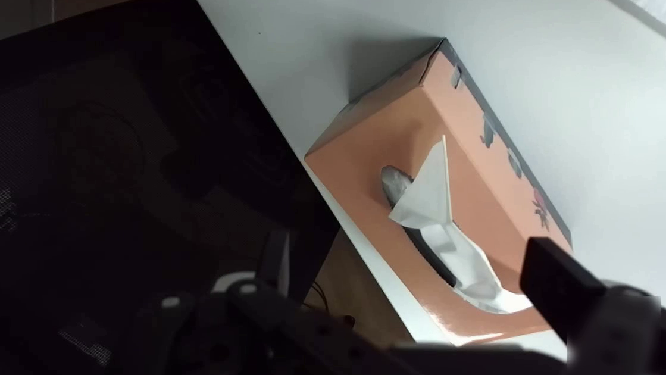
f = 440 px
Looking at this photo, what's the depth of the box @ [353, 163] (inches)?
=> About 13.3 inches.
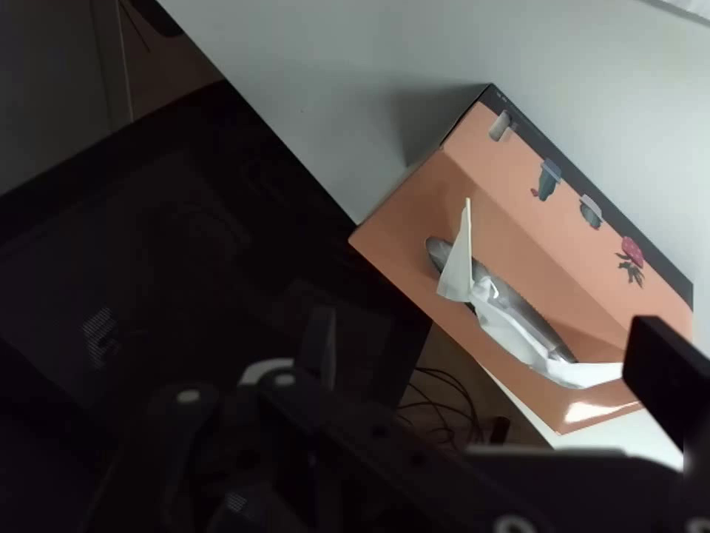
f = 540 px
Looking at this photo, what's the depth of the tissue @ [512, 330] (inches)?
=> About 11.6 inches.
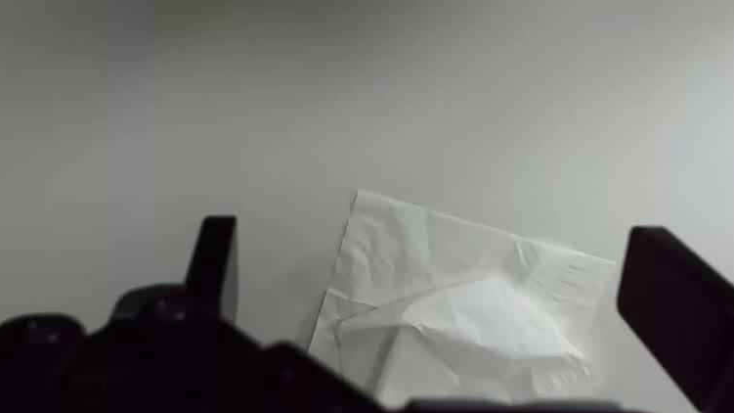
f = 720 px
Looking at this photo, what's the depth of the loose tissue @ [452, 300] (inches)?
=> About 23.4 inches.
